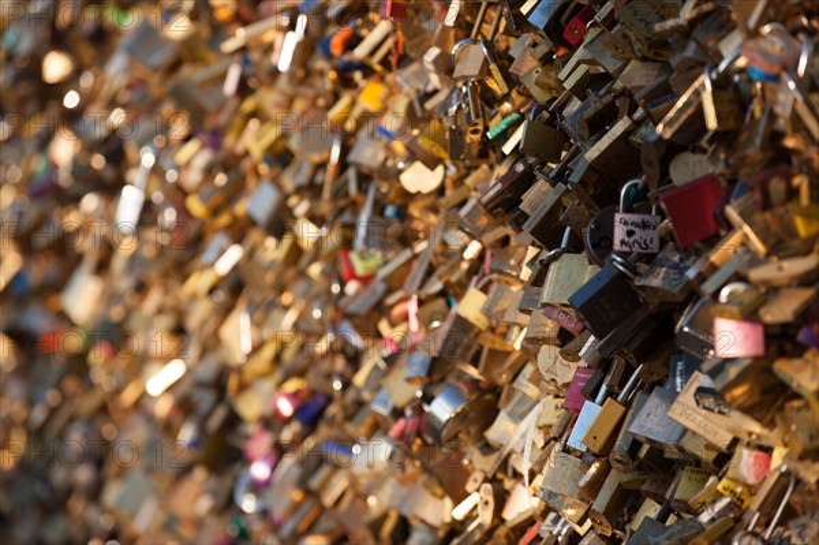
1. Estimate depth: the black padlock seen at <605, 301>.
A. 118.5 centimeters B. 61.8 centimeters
A
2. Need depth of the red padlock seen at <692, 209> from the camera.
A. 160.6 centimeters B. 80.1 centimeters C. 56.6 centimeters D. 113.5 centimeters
D
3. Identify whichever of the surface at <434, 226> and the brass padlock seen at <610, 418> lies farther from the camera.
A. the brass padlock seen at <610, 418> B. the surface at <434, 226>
B
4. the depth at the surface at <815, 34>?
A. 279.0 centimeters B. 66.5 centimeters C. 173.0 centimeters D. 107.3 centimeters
D
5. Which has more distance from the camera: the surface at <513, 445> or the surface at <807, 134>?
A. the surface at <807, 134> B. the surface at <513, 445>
B
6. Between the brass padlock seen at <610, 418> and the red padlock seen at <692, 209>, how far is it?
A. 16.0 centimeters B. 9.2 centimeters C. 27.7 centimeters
A
